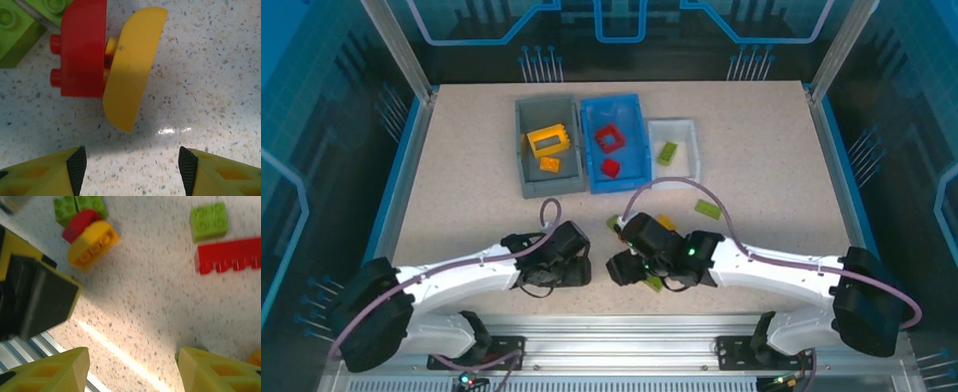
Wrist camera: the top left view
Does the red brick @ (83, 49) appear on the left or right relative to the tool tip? The answer is left.
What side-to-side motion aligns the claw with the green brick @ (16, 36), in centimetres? 5.6 cm left or so.
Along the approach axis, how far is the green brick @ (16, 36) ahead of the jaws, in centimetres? It's 1.2 cm.
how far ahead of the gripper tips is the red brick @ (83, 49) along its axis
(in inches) 0.2 in forward.
